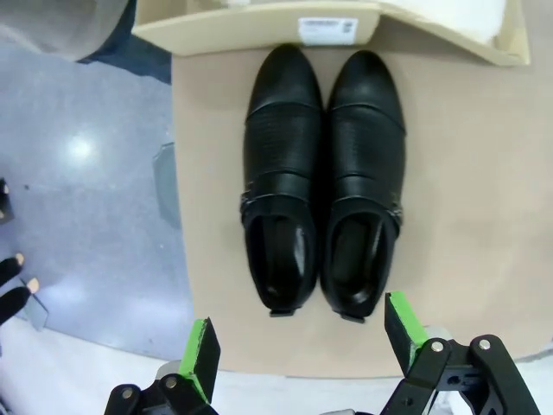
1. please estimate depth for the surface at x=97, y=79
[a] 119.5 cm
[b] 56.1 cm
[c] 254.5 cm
[a] 119.5 cm
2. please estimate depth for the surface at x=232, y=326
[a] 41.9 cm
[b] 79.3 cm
[a] 41.9 cm
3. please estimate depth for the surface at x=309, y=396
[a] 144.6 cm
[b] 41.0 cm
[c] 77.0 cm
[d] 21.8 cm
[a] 144.6 cm
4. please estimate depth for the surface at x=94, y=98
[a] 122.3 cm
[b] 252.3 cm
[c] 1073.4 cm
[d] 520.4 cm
[a] 122.3 cm
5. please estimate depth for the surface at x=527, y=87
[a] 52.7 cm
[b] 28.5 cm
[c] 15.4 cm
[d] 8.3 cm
[b] 28.5 cm
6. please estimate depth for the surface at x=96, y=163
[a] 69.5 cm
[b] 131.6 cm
[b] 131.6 cm
